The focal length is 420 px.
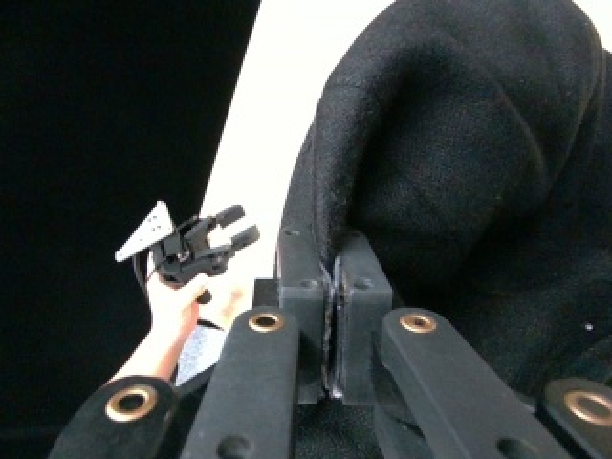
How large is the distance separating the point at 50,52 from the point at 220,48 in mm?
567

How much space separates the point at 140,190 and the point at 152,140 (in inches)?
6.68

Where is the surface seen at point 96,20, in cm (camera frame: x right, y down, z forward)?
(-61.1, -61.1, 116.9)

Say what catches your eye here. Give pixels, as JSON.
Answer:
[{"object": "cap", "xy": [490, 192]}]

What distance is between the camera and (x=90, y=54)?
3.853 ft

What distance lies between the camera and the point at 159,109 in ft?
4.429

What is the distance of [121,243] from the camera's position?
4.410 ft

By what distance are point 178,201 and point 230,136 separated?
2.586 ft

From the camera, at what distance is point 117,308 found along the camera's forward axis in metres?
1.376

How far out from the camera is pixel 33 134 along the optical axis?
1.108m

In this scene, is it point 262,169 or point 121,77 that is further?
point 121,77

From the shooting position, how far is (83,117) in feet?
3.907

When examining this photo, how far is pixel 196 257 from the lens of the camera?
0.518 m

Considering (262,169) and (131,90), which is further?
(131,90)

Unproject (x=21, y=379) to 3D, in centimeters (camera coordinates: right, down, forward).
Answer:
(-86.5, 45.8, 120.8)

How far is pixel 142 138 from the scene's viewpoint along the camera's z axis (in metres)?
1.326

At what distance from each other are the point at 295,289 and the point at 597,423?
50mm

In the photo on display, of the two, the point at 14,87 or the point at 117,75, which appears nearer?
the point at 14,87
